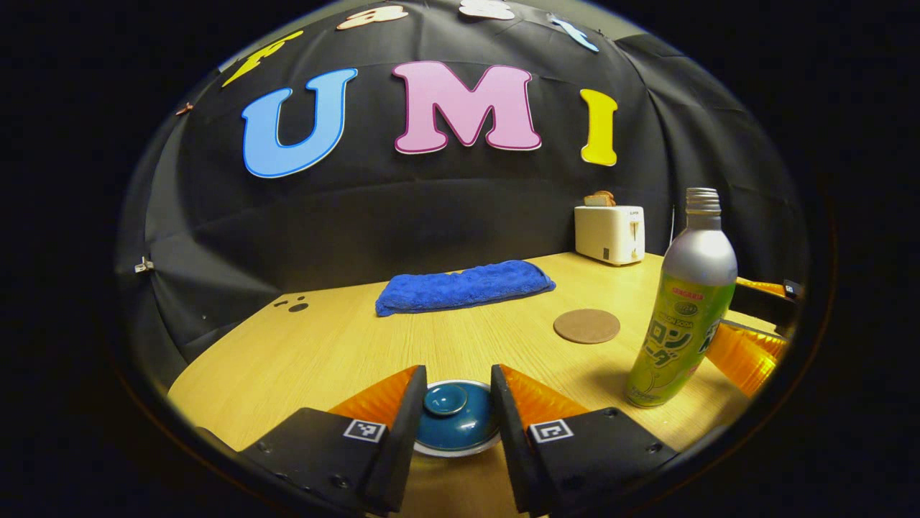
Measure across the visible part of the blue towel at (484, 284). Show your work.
True size ≈ 34.5 cm
Edges: (379, 298), (547, 276)
Size in pixels = √((547 − 379)² + (298 − 276)²) = 169 px
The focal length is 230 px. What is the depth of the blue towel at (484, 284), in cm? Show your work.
Depth = focal length × true size ÷ size in pixels = 230 × 34.5 ÷ 169 = 47.0 cm
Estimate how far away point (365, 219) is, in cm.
53.4
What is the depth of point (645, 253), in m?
0.609
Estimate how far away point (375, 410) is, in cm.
8.1
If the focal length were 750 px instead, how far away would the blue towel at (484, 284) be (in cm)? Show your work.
Depth = focal length × true size ÷ size in pixels = 750 × 34.5 ÷ 169 = 153.1 cm
